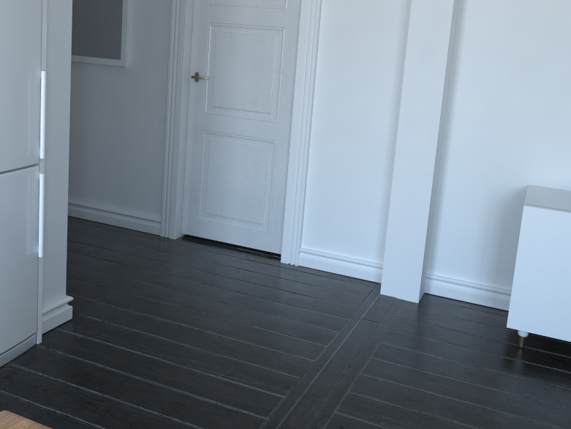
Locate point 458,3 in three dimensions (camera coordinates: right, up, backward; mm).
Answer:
(946, 1153, -3432)

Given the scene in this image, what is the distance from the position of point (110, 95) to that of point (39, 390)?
246cm

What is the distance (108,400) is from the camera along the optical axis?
8.37 ft

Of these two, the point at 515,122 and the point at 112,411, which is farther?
the point at 515,122

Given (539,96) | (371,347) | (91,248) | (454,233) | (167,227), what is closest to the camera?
(371,347)

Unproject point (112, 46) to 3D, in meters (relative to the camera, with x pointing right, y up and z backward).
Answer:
(-1.20, 1.16, -4.38)

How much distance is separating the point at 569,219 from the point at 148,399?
6.57 feet

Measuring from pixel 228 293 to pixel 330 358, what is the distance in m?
0.85

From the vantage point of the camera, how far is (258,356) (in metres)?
2.98

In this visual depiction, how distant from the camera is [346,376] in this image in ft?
9.40

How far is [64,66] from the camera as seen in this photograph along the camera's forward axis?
9.26 feet

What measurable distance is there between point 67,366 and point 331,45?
2275 millimetres

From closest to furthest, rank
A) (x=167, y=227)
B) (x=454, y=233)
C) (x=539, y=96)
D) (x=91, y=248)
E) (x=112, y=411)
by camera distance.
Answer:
1. (x=112, y=411)
2. (x=539, y=96)
3. (x=454, y=233)
4. (x=91, y=248)
5. (x=167, y=227)

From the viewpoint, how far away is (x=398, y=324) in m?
3.43

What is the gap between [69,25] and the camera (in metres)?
2.80

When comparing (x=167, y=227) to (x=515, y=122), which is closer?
(x=515, y=122)

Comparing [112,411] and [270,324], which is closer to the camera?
[112,411]

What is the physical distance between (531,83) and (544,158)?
1.36 ft

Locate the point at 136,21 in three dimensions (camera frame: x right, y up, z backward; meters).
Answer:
(-1.02, 1.31, -4.29)

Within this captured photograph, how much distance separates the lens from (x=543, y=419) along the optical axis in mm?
2665

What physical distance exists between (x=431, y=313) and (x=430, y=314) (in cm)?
1

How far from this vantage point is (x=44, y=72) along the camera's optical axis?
2566 mm

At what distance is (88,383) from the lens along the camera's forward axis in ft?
8.69
